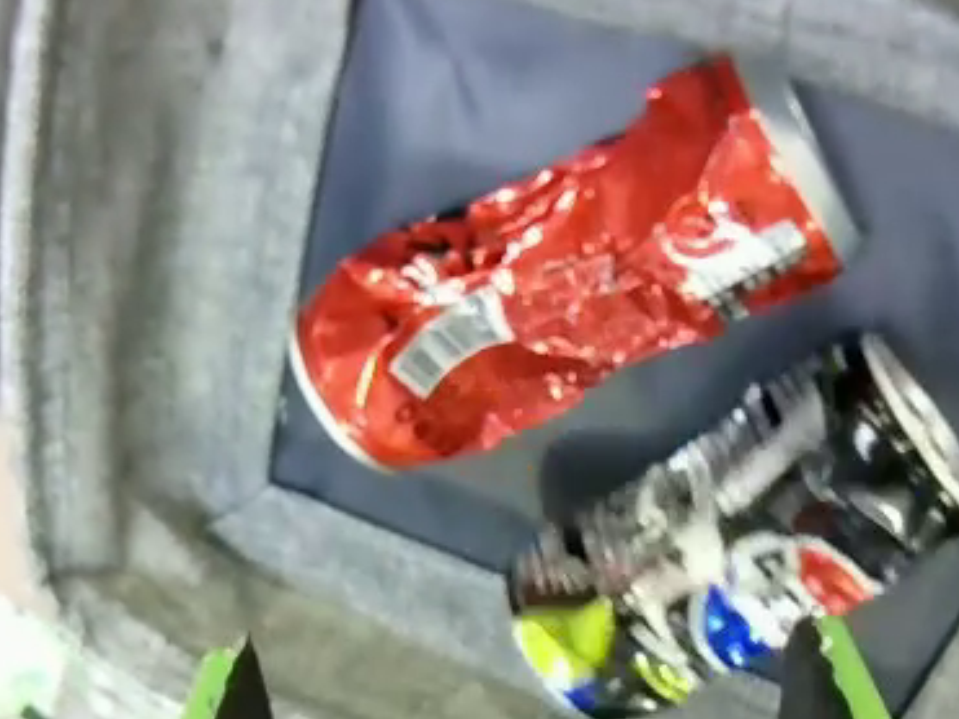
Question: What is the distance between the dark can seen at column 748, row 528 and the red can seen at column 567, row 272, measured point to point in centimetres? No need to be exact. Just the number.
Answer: 7

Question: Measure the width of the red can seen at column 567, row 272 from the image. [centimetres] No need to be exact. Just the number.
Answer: 5

